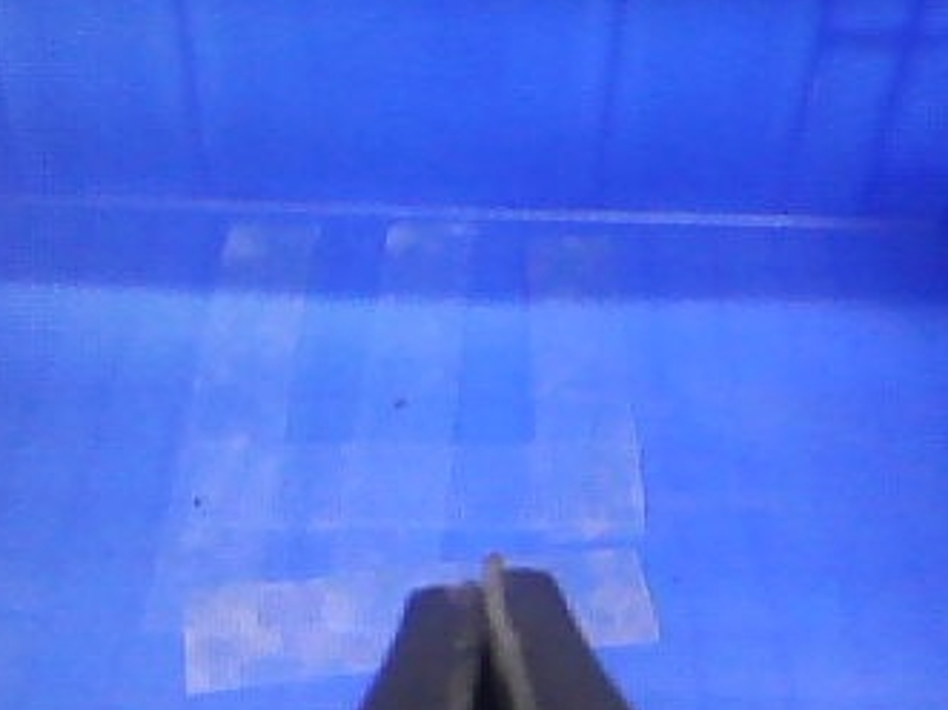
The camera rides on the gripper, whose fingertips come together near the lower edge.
Should you shift left or right to be lined up with the blue crate at (153, 207)?
Left.
camera to the blue crate at (153, 207) distance pls
49.7 cm.
